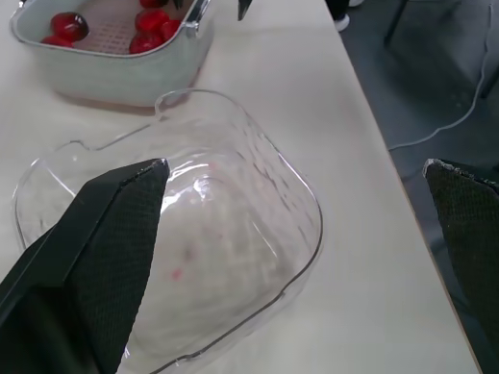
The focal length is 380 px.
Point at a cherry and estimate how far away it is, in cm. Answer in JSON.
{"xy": [70, 27], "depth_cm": 35.0}
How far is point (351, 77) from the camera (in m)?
0.380
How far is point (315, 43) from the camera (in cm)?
41.1
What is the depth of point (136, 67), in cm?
29.5
